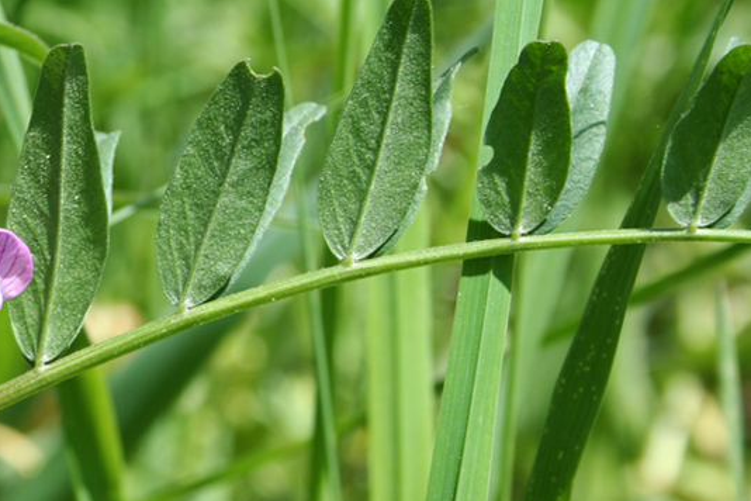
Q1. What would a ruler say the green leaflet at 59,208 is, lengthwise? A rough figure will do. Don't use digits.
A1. One inch

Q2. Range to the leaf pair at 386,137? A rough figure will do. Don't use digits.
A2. Five inches

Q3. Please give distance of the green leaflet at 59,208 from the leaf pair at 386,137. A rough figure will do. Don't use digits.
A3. One inch

